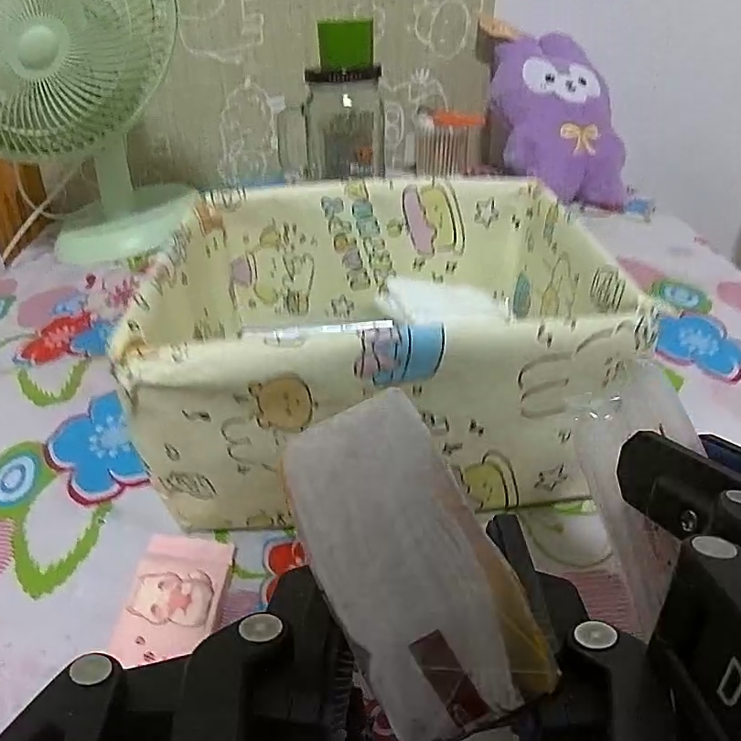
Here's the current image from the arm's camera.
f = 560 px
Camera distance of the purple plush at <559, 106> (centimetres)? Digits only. 51.8
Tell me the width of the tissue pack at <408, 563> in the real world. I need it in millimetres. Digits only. 25
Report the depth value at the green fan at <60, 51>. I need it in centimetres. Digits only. 30.1
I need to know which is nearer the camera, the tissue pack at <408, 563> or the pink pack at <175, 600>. tissue pack
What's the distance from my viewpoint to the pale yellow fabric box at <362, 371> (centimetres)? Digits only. 17.7
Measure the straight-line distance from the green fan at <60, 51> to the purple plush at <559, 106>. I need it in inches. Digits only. 18.3
